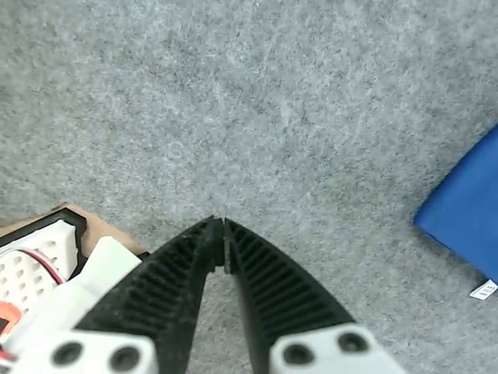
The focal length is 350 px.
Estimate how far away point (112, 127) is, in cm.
19.2
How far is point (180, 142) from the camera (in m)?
0.198
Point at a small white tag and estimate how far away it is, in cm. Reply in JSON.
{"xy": [486, 290], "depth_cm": 25.1}
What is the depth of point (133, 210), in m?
0.210
